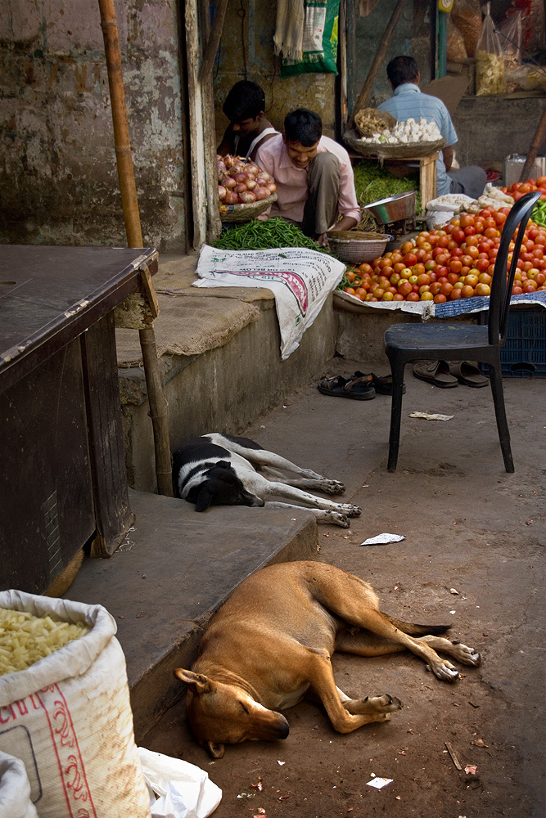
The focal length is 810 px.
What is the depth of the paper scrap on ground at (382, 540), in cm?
404.5
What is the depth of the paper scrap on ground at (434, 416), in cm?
583.6
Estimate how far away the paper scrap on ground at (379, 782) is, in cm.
243.9
